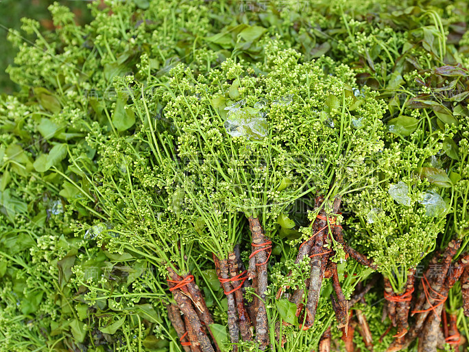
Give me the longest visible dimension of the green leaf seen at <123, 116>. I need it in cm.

3.9cm

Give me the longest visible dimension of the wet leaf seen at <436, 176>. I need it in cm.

3.8cm

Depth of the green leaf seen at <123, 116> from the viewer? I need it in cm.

67.6cm

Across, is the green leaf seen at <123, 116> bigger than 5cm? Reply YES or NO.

NO

